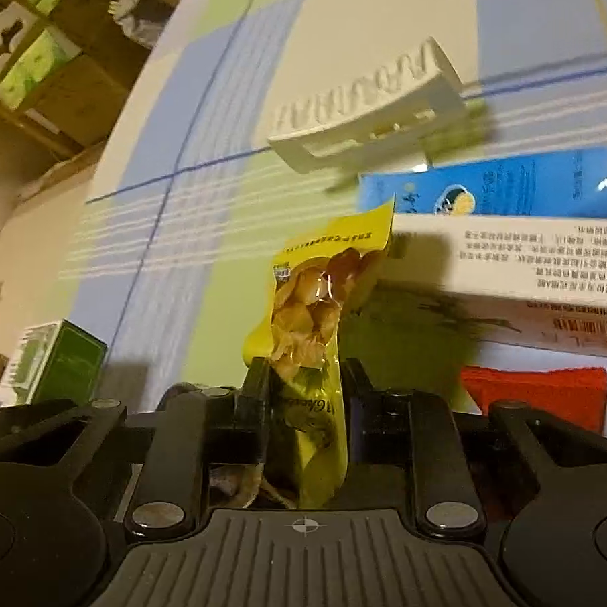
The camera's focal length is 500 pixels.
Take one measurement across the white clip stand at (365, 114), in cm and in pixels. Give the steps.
Real size: about 3.7 cm
Edges: (350, 82), (385, 156)
Size in pixels = sqrt((385 - 350)^2 + (156 - 82)^2) = 82 px
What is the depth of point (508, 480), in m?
0.070
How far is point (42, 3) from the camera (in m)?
1.166
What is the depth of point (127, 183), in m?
0.383
